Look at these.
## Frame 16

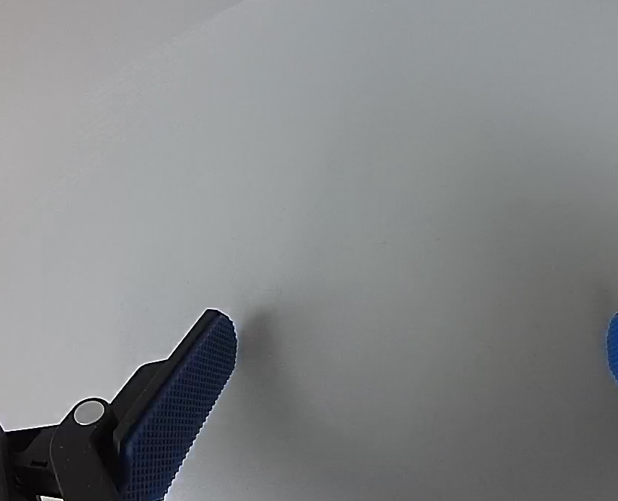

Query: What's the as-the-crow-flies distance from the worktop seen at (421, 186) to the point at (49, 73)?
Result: Close to 199mm.
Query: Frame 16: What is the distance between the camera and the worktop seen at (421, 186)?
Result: Maybe 139mm.
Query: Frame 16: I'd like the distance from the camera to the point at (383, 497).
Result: Somewhere near 100mm.
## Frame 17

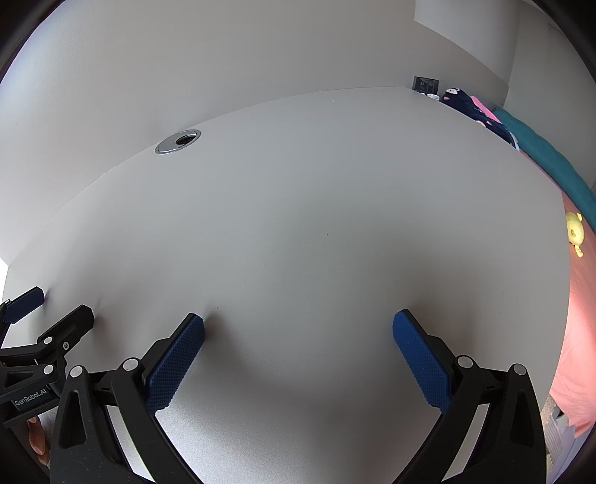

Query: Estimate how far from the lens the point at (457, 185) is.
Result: Approximately 191mm.
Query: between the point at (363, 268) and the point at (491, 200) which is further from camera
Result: The point at (491, 200) is more distant.
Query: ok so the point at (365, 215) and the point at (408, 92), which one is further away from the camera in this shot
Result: The point at (408, 92) is further.
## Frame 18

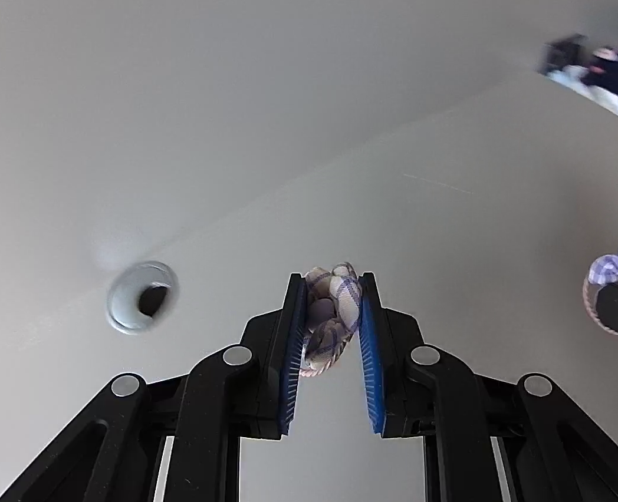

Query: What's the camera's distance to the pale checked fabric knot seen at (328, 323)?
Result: It's 116mm away.
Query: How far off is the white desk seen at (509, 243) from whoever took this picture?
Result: That's 258mm.
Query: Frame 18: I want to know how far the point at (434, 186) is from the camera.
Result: Depth: 308mm.
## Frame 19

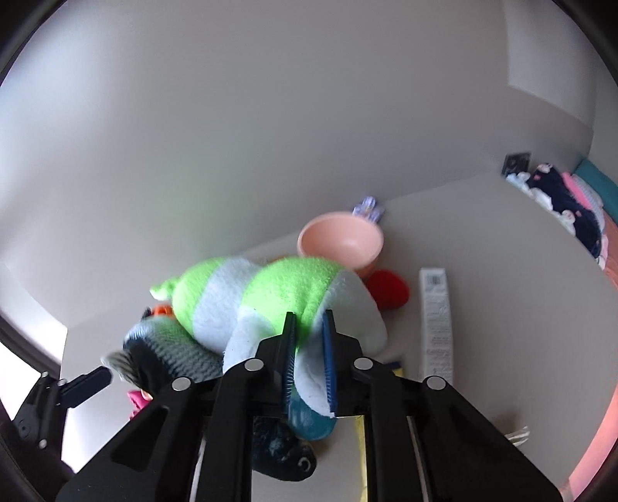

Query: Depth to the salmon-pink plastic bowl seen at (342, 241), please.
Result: Depth: 269mm.
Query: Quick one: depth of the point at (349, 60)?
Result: 184mm from the camera.
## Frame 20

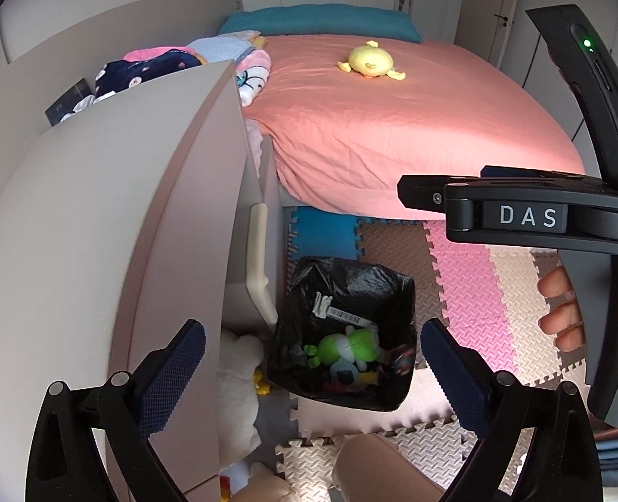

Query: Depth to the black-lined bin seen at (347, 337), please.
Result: That's 749mm.
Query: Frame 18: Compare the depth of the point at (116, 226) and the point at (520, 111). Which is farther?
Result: The point at (520, 111) is the farther one.
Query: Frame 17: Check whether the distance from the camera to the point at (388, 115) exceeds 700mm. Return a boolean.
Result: false
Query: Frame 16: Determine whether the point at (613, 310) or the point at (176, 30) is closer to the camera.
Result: The point at (613, 310) is nearer.
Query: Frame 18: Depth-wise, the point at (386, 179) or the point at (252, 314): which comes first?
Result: The point at (252, 314).
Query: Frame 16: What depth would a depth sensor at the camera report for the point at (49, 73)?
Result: Depth: 200mm.
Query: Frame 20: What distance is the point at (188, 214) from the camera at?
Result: Roughly 205mm.
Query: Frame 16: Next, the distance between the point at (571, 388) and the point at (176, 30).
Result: Around 239mm, point to point.
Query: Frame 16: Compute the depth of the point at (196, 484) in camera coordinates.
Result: The camera is 112mm from the point at (196, 484).
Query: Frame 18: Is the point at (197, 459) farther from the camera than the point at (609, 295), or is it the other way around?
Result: The point at (609, 295) sits farther back.
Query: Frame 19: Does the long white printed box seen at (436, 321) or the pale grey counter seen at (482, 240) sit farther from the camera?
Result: The farther one is the pale grey counter.
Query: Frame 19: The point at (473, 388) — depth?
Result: 153mm from the camera.
